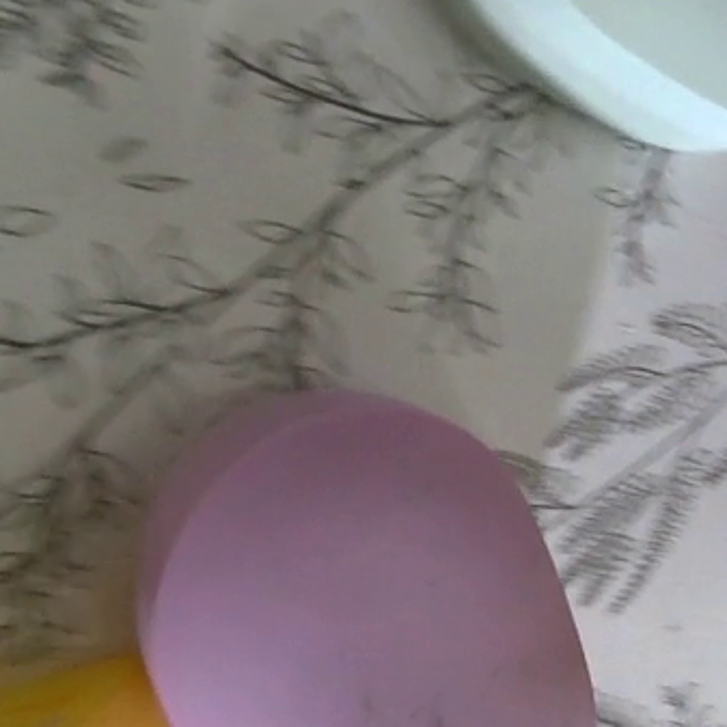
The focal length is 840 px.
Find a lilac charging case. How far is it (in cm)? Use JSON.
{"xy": [367, 643], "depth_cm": 7.3}
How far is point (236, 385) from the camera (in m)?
0.10
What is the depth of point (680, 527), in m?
0.13
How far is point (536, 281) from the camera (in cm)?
11.4
